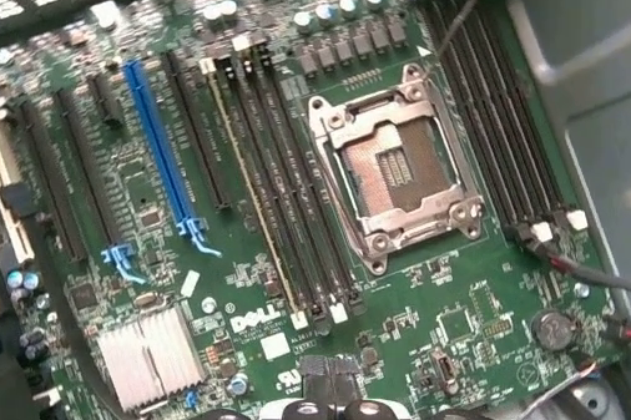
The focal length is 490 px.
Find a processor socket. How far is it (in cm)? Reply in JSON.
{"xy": [398, 173], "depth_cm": 26.8}
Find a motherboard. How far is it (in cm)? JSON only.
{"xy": [282, 157], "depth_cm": 26.4}
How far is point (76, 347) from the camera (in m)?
0.257
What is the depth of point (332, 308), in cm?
24.9
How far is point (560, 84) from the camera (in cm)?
25.8
